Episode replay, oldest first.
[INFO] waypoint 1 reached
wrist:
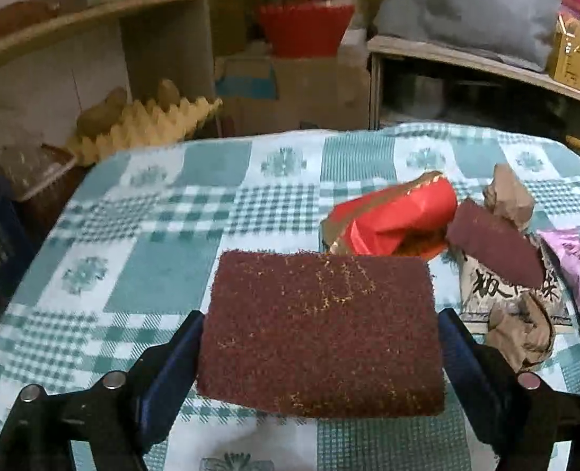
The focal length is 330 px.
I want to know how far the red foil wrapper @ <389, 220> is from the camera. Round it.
21 cm
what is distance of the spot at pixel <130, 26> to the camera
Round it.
62 cm
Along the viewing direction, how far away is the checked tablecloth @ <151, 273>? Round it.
24 cm
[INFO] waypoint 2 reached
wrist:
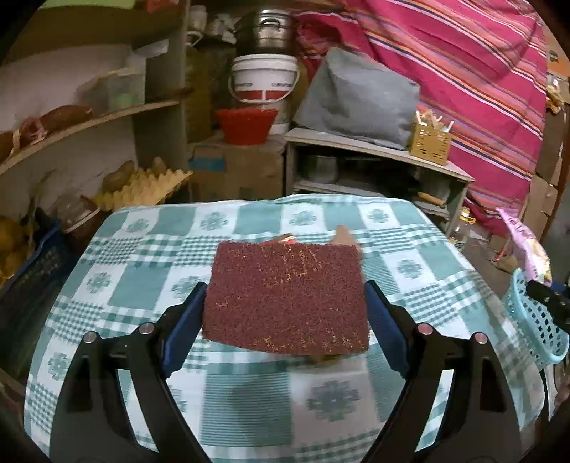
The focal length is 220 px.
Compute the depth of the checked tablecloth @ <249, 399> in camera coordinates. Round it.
15 cm
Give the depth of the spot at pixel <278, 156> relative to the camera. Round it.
65 cm
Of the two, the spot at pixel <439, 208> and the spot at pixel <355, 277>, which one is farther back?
the spot at pixel <439, 208>
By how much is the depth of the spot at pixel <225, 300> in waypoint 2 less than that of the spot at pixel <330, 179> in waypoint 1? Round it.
22 cm
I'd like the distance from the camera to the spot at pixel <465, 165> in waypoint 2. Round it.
89 cm
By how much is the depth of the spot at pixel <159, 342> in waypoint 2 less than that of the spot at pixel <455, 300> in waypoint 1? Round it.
14 cm
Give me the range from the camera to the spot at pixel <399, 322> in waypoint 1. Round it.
11 cm
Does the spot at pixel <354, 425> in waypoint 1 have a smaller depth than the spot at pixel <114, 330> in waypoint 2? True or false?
true
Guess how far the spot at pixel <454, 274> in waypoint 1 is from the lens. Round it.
22 cm
